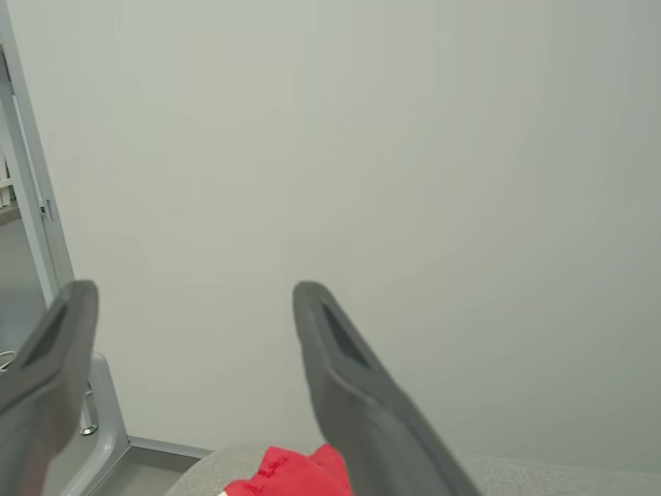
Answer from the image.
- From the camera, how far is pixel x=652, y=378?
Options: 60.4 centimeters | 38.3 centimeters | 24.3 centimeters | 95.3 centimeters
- 60.4 centimeters
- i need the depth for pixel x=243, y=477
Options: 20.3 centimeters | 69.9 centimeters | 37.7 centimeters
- 37.7 centimeters
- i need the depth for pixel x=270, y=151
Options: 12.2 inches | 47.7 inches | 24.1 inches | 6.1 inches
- 24.1 inches
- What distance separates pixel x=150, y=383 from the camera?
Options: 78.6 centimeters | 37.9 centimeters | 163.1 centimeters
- 78.6 centimeters
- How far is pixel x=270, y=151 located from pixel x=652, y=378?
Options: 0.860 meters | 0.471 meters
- 0.471 meters
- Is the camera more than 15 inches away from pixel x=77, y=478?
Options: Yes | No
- Yes
